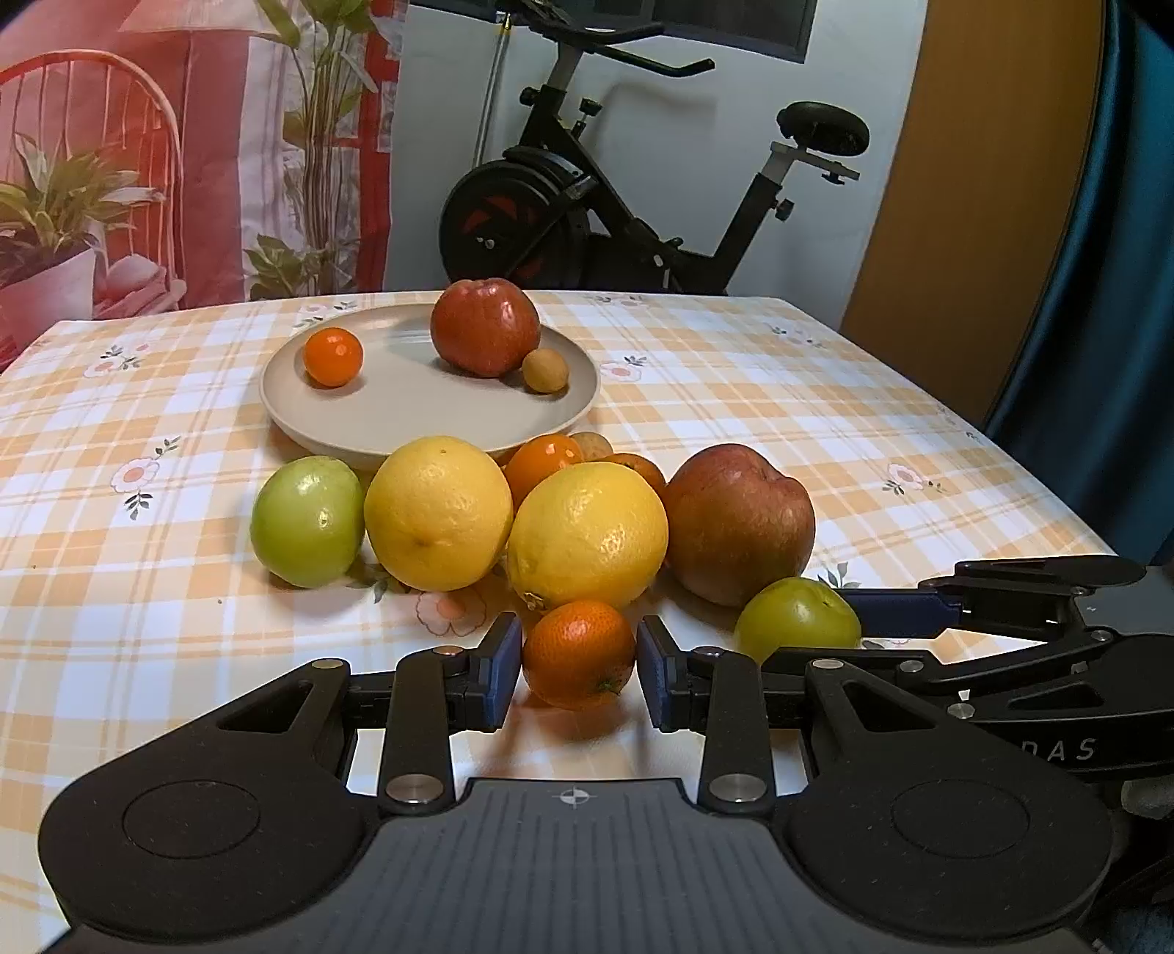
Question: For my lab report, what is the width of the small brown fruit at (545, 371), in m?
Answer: 0.030 metres wide.

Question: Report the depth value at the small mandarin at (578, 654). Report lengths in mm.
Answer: It's roughly 147 millimetres from the lens.

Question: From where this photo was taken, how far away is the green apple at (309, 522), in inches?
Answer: Maybe 7.0 inches.

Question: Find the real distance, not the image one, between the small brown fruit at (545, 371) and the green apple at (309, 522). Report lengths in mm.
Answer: approx 183 millimetres

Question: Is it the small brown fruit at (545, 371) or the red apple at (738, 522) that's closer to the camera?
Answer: The red apple, it seems.

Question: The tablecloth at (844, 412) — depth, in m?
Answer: Approximately 0.397 metres.

